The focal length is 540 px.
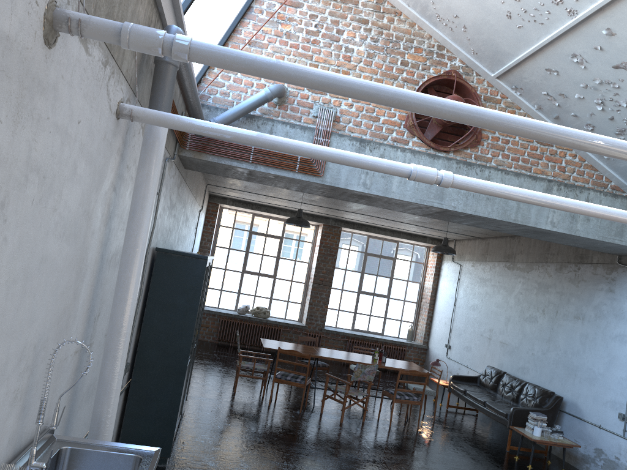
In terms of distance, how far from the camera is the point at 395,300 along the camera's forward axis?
53.3 feet

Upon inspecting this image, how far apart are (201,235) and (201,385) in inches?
226

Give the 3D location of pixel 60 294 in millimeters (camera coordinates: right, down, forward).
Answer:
(-1326, 309, 2843)

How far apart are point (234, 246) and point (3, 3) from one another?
1399 centimetres

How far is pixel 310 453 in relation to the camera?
279 inches

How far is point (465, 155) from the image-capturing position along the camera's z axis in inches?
281

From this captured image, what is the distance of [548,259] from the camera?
1046cm

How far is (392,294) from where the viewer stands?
16236 mm

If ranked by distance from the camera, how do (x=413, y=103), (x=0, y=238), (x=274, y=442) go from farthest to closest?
1. (x=274, y=442)
2. (x=413, y=103)
3. (x=0, y=238)

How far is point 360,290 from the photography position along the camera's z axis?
52.7 feet

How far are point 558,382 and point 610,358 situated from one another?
1344 millimetres

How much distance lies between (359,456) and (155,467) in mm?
4961

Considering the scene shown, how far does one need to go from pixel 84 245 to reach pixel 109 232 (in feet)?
1.85

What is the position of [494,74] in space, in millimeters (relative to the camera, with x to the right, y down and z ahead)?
(2336, -2075, 7011)

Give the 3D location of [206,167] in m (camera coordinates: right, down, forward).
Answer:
(-1.39, -0.88, 7.06)

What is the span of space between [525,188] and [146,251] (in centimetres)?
483

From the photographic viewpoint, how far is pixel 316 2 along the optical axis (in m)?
6.92

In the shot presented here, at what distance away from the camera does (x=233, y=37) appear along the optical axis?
6739 mm

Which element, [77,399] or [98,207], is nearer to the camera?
[98,207]

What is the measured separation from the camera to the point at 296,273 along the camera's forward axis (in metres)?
15.8

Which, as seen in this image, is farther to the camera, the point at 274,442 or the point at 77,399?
the point at 274,442

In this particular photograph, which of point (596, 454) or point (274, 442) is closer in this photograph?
point (274, 442)

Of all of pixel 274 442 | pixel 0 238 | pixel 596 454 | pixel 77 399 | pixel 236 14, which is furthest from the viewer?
pixel 596 454
